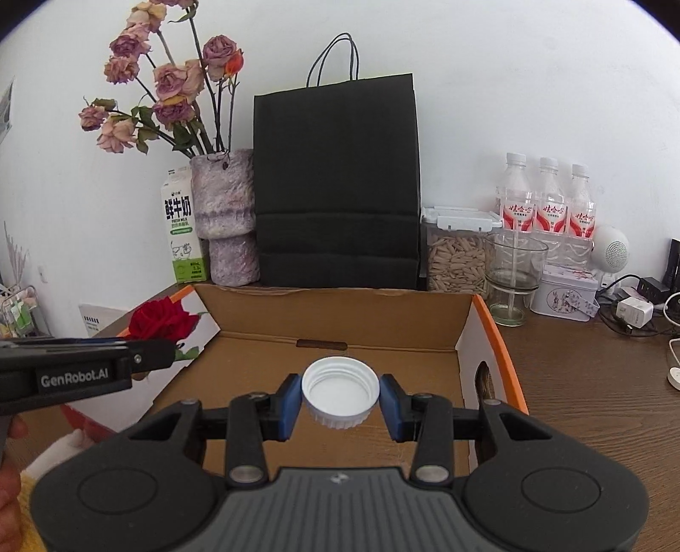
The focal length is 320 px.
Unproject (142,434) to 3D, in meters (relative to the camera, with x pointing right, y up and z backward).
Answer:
(-0.055, -0.035, -0.070)

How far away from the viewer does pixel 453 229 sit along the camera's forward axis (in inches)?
15.96

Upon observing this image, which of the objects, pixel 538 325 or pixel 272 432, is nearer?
pixel 272 432

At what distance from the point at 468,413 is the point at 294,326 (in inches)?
11.09

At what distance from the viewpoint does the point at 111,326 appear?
42.4cm

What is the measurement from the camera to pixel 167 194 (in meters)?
0.514

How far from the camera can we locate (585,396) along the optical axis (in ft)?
0.773

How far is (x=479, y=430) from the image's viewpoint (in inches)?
3.29

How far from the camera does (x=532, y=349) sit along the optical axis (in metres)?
0.321

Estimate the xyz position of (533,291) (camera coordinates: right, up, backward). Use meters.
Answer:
(0.253, 0.021, -0.361)

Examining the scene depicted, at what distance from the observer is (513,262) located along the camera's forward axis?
36.4cm

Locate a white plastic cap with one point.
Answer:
(340, 389)

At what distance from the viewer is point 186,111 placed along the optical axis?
358 mm

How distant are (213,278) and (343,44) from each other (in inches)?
19.15

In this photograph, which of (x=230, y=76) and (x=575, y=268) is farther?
(x=575, y=268)

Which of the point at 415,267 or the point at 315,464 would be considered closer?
the point at 315,464

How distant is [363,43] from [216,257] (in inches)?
18.33

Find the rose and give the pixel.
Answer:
(160,321)

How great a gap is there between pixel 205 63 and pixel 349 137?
0.246 meters
